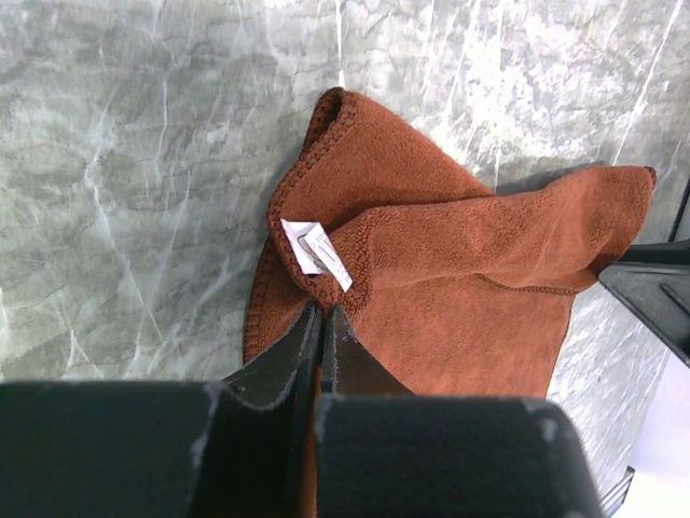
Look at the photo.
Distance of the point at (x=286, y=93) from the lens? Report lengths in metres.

0.152

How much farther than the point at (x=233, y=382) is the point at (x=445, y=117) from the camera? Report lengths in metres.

0.123

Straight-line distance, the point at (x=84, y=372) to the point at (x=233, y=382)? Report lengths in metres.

0.092

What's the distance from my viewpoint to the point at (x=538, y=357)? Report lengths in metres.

0.340

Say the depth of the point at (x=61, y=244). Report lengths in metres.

0.126

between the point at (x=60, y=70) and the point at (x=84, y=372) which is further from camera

point at (x=84, y=372)

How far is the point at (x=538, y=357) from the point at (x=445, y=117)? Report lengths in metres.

0.229

